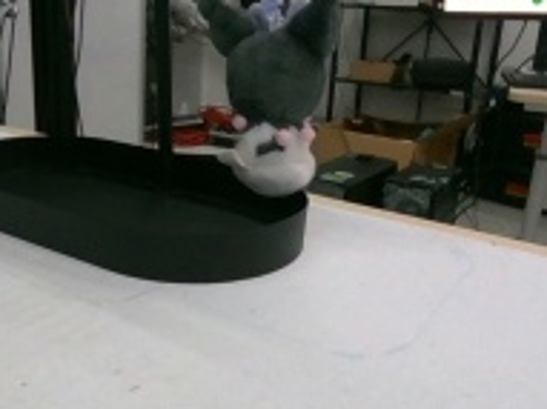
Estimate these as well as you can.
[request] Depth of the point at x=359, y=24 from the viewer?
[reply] About 339 centimeters from the camera.
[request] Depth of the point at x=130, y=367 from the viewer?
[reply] About 26 centimeters from the camera.
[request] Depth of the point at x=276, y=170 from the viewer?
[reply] About 41 centimeters from the camera.
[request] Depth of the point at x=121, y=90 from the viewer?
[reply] About 264 centimeters from the camera.
